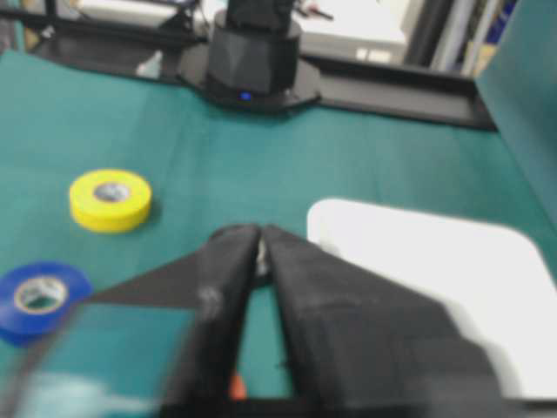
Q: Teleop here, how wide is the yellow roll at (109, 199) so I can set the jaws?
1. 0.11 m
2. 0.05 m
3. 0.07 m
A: 3. 0.07 m
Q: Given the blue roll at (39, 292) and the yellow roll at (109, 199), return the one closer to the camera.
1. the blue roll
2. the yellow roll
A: 1. the blue roll
